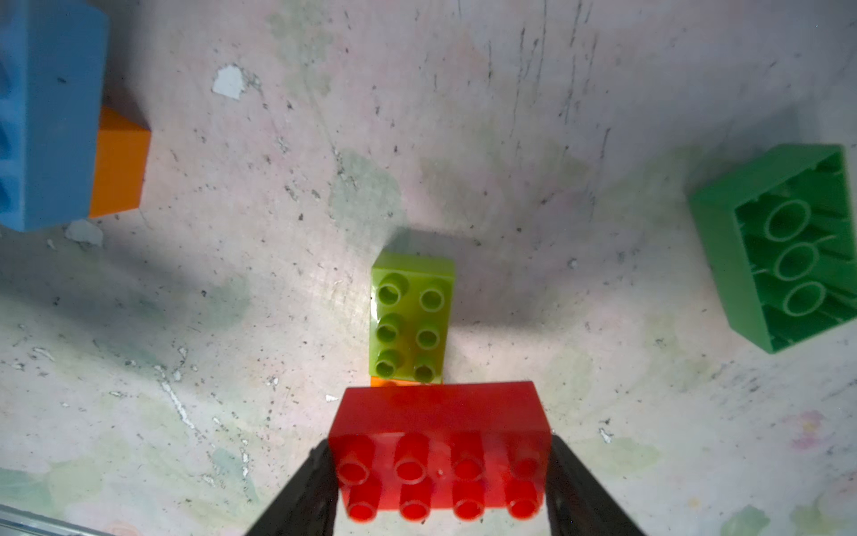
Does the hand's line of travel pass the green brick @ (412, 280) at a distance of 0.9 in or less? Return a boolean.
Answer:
False
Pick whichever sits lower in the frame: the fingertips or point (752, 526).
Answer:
Point (752, 526).
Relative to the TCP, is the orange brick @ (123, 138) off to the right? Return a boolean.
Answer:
False
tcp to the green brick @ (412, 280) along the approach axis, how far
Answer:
1.1 in.
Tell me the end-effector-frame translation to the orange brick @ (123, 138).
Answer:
Left by 4.4 in, up by 3.2 in, forward by 2.1 in.
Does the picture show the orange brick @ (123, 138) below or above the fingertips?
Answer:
Above.
